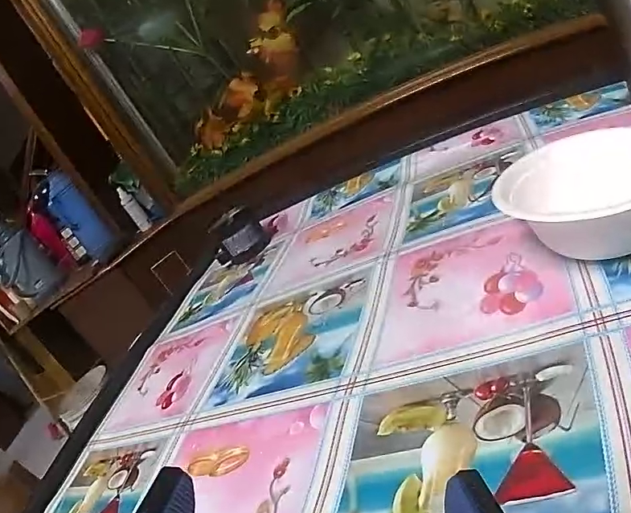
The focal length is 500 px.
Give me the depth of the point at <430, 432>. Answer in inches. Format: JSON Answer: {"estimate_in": 8.6}
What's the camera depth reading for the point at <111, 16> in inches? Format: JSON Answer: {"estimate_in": 51.8}
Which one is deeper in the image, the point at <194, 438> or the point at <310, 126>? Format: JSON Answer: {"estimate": "point at <310, 126>"}
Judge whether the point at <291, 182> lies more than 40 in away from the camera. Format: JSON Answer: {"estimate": true}
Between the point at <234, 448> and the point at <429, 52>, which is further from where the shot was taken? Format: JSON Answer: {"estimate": "point at <429, 52>"}
